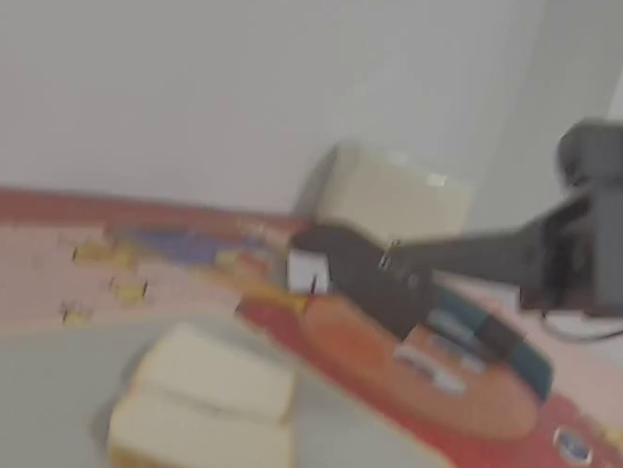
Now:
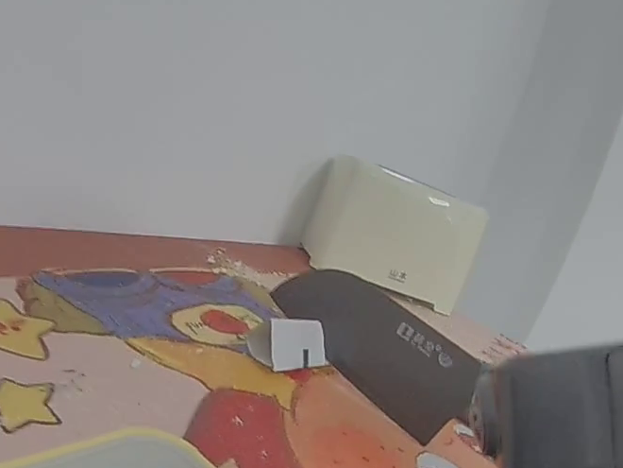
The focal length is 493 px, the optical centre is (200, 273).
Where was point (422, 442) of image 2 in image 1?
[399, 338]
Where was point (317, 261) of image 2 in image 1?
[322, 220]
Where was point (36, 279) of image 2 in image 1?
[116, 228]
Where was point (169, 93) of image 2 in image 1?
[206, 89]
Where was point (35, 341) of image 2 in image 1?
[125, 263]
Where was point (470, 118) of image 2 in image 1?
[468, 105]
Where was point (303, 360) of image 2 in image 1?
[312, 284]
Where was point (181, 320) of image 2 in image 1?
[222, 258]
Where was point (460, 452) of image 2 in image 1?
[425, 342]
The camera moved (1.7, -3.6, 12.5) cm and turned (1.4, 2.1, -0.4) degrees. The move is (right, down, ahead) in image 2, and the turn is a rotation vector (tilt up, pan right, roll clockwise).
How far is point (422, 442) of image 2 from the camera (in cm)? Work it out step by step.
In image 1: (399, 338)
Lens distortion: too large to triangulate
Depth by eye: about 28.2 cm
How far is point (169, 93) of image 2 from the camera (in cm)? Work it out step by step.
In image 1: (206, 89)
Lens distortion: too large to triangulate
Depth by eye: about 45.5 cm
